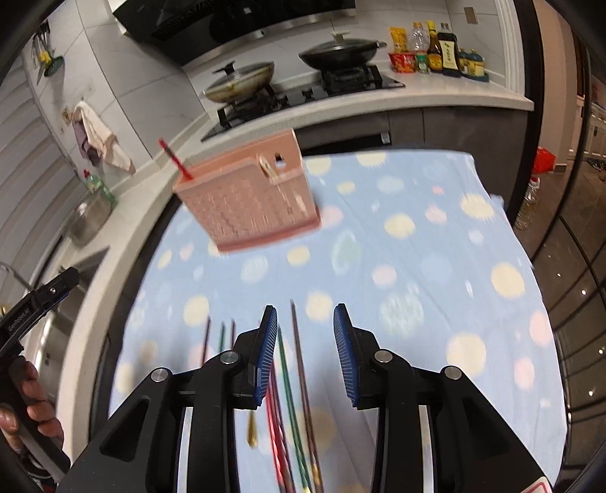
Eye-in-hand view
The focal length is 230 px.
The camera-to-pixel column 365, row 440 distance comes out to 170 millimetres.
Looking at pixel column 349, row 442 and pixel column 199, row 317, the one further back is pixel column 199, row 317.
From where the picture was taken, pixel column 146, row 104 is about 620 millimetres away.
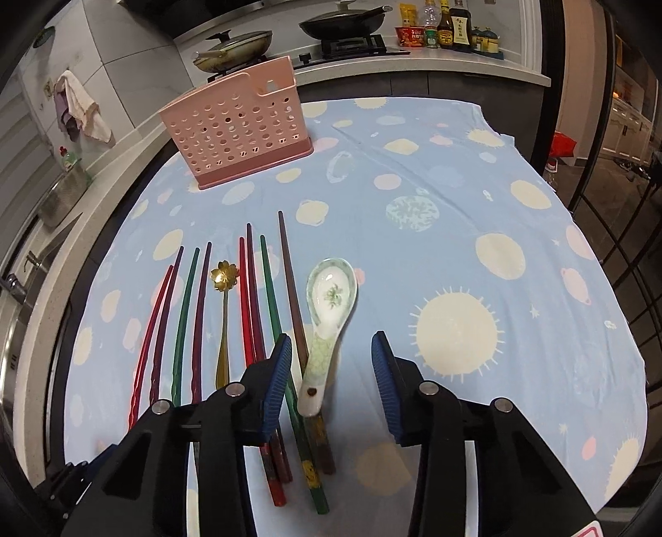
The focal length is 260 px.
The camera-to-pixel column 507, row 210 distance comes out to 212 millimetres.
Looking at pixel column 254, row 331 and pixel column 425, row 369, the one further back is pixel column 254, row 331.
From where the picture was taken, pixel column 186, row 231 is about 284 millimetres away.
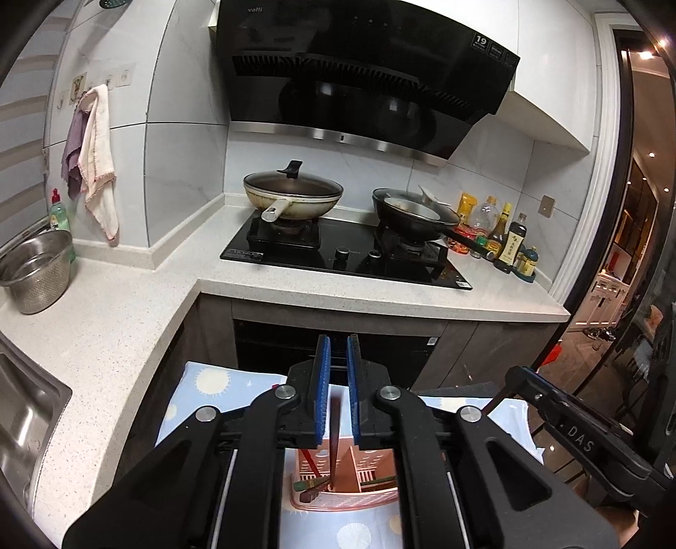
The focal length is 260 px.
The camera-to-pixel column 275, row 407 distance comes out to 68 millimetres.
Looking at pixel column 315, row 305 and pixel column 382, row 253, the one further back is pixel column 382, row 253.
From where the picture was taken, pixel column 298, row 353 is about 710 millimetres away.
